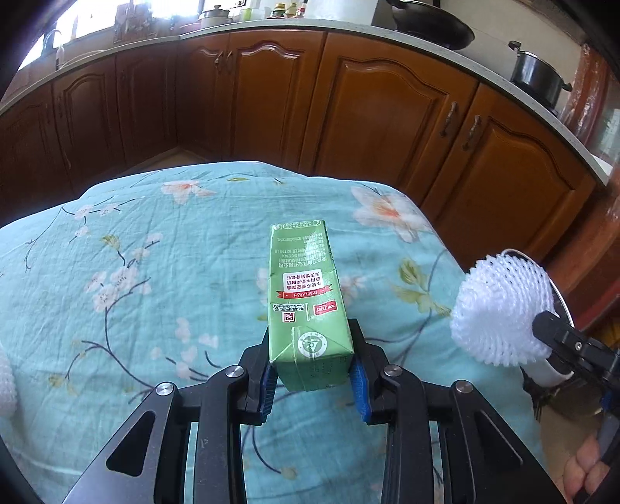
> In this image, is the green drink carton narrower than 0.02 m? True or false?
false
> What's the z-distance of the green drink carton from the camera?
As far as I can tell, the green drink carton is 0.085 m from the camera.
